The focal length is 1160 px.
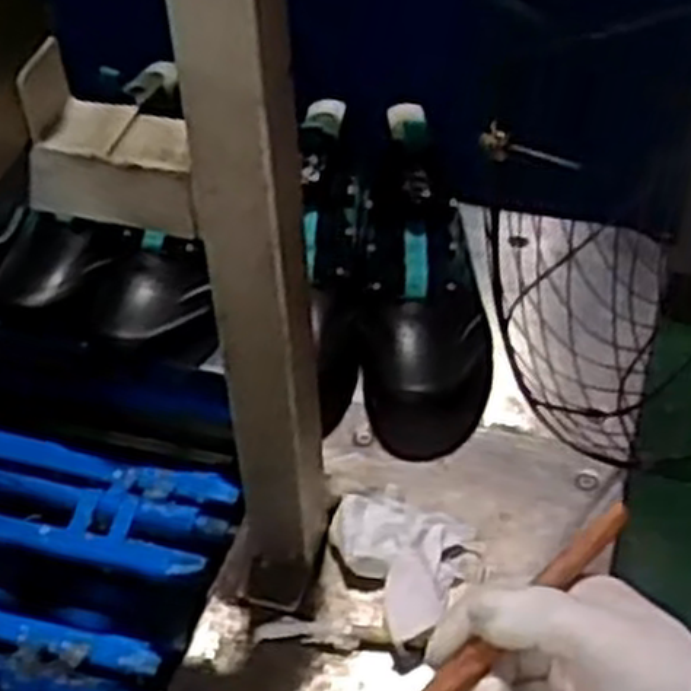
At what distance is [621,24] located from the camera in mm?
1573

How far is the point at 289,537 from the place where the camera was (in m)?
0.716

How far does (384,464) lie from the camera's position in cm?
79.6

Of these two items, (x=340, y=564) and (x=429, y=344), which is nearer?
(x=340, y=564)

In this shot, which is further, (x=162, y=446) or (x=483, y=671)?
(x=162, y=446)

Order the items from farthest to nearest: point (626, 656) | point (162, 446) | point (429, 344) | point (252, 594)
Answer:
point (162, 446), point (429, 344), point (252, 594), point (626, 656)

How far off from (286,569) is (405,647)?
9.4cm

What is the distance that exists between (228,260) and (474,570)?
11.17 inches

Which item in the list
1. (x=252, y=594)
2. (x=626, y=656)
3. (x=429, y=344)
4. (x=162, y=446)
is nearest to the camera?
(x=626, y=656)

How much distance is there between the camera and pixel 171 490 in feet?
2.792

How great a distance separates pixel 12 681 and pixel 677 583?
0.969 m

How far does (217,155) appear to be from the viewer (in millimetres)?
523

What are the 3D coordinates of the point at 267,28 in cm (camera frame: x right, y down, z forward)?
(-3.2, -13.0, 48.4)

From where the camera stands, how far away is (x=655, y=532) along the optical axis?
55.64 inches

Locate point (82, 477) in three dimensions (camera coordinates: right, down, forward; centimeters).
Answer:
(-20.0, 10.1, 87.8)

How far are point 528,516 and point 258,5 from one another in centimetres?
40.9

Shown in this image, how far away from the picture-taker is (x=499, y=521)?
2.487 ft

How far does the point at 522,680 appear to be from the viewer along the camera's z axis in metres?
0.445

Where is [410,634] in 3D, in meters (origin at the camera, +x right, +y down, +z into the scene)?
(0.039, 0.172, 0.681)

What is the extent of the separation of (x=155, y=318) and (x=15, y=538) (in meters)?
0.191

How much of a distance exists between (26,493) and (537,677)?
0.520m

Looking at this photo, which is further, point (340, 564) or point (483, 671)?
point (340, 564)

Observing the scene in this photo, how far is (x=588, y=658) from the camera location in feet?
1.318
